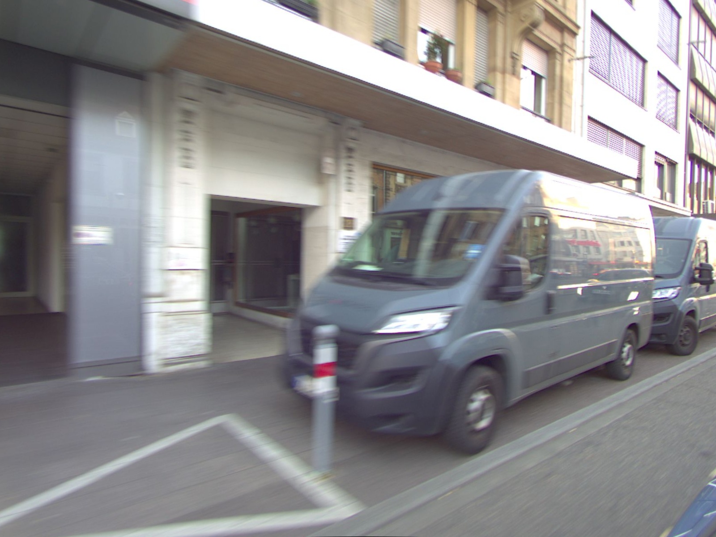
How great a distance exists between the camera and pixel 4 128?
20.8ft

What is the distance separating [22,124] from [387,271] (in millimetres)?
5626

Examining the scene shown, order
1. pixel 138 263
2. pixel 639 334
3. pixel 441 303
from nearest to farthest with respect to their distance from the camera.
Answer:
1. pixel 441 303
2. pixel 138 263
3. pixel 639 334

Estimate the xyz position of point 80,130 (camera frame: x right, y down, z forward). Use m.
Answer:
(-3.07, -1.47, 4.96)

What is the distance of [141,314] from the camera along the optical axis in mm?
5458

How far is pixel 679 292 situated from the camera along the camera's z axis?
7320mm

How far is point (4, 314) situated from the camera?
30.5 feet

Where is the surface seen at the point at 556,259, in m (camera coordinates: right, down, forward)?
(1.91, -0.08, 4.23)

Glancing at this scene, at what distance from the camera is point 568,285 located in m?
4.44

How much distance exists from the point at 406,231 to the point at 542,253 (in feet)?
6.06

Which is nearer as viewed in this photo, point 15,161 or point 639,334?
point 639,334

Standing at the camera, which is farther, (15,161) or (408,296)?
(15,161)

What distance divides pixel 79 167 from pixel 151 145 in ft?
2.91

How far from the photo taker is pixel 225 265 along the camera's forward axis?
35.0 ft

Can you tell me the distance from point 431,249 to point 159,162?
3624 mm

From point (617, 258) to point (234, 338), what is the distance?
595 centimetres

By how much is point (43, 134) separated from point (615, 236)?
8025 millimetres

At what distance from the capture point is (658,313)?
714cm

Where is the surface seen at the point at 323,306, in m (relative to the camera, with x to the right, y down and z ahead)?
(-0.30, 0.32, 3.98)

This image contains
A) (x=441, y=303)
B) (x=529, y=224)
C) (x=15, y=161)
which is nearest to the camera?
(x=441, y=303)

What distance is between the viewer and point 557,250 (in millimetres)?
4226

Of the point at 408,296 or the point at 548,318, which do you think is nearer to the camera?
the point at 408,296

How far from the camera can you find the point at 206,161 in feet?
20.7
